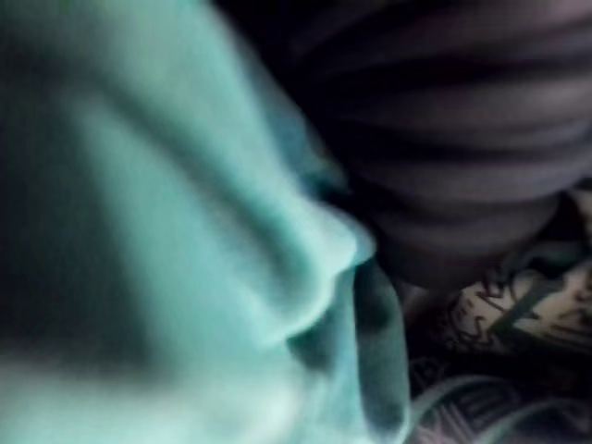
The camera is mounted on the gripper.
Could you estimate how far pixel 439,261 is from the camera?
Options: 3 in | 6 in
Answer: 3 in
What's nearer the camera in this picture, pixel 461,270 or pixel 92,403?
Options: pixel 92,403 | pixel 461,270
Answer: pixel 92,403
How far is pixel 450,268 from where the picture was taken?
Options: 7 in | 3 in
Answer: 3 in
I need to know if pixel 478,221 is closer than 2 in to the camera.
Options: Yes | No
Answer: No
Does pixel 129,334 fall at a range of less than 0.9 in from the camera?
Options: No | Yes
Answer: No
